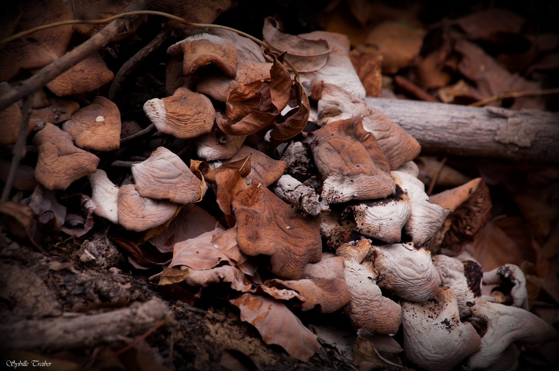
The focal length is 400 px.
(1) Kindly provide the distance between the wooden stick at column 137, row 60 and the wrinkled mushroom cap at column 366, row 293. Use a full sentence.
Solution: A string stretched from the wooden stick at column 137, row 60 to the wrinkled mushroom cap at column 366, row 293 would measure 6.0 in.
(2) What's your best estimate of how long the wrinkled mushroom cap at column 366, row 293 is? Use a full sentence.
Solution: The object referred to as the wrinkled mushroom cap at column 366, row 293 is roughly 1.7 in long.
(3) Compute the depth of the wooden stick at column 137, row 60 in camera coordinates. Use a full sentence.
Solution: The depth of the wooden stick at column 137, row 60 is 7.5 in.
